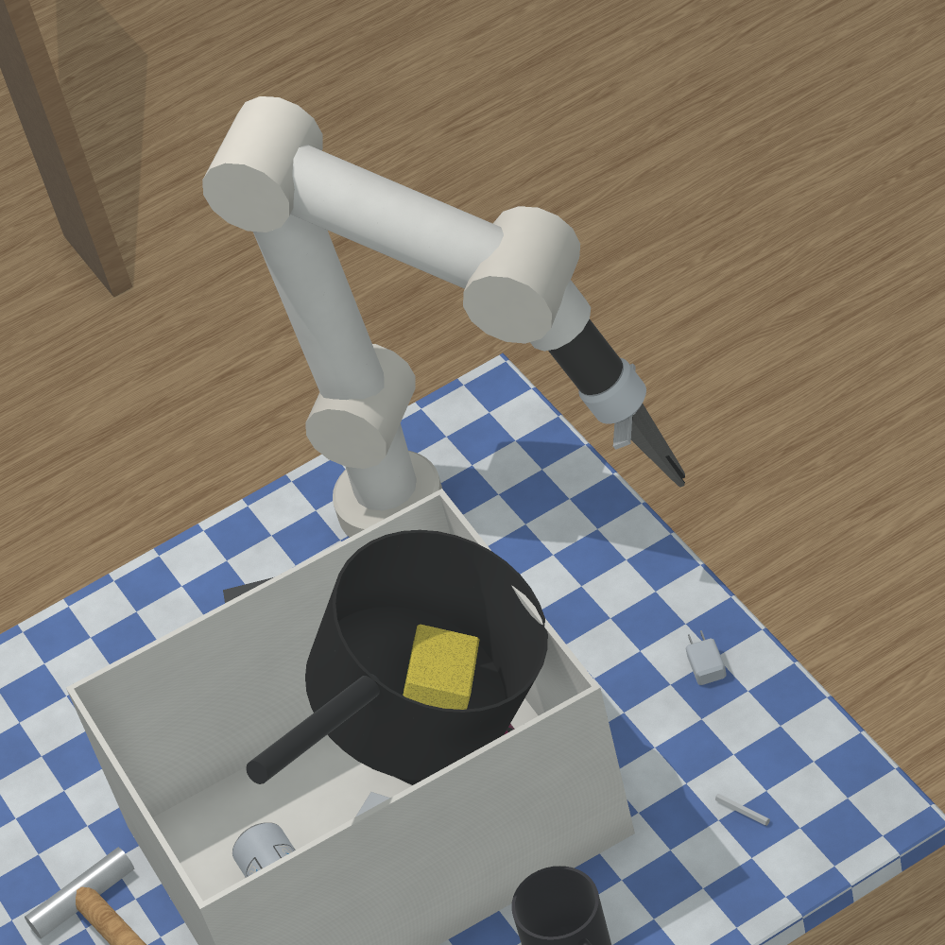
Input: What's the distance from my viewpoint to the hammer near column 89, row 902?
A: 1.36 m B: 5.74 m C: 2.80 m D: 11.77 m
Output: C: 2.80 m
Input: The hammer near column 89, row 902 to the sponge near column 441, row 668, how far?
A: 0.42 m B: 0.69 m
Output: A: 0.42 m
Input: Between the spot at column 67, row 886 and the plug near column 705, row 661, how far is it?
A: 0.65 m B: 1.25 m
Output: A: 0.65 m
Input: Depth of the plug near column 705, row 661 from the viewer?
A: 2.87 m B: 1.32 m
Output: A: 2.87 m
